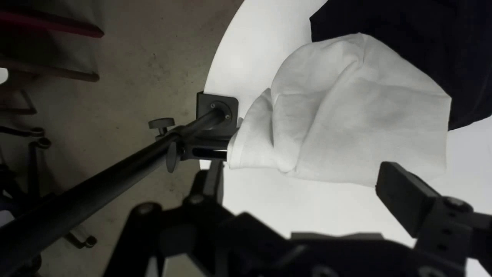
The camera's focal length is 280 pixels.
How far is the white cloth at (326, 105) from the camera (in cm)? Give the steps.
Real size: about 20.8 cm
Endpoints: (257, 99), (448, 117)
Apparent size = sqrt((448 - 257)^2 + (117 - 99)^2) = 192 px
Distance from the camera = focal length * real size / apparent size = 280 * 20.8 / 192 = 30.3 cm
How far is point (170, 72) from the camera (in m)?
1.46
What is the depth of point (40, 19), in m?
1.24
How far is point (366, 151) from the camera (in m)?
0.29
